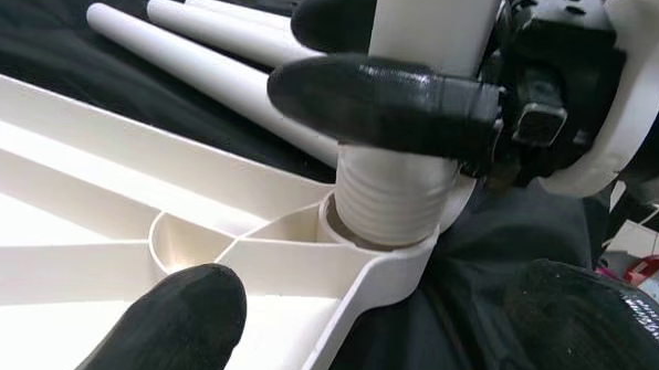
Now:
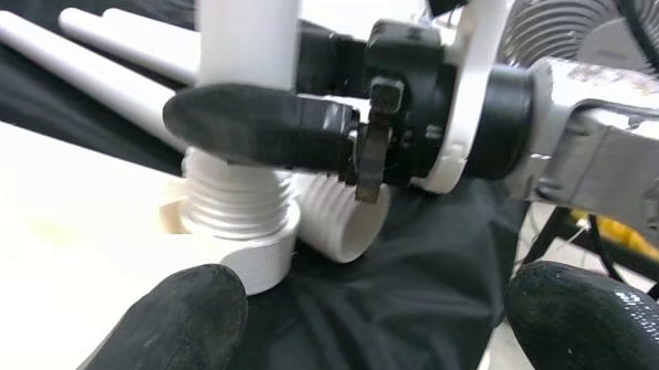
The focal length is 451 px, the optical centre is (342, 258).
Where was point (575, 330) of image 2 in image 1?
on the gripper
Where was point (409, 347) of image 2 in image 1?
[508, 315]
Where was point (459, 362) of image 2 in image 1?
hidden
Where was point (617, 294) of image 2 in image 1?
on the gripper
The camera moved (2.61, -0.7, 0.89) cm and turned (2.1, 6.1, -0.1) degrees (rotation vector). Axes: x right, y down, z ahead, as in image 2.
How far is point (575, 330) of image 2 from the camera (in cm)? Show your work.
Match in image 1: it moves with the camera, so can't triangulate
Estimated depth ≈ 7.7 cm
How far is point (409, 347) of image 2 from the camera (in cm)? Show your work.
Match in image 1: (508, 315)
Lens distortion: small
Corrected for the turn = (508, 315) rotated by (-2.1, -6.1, 0.1) degrees = (456, 330)
Disparity in x = 456 - 409 = 47 px
Pixels from centre = 456 - 342 = 114 px
Depth = (focal length · move right - pixels from centre · move ahead) / disparity = (451 · 2.61 - 114 · 0.89) / 47 = (1177.11 - 101.46) / 47 = 1075.65 / 47 = 22.9 cm
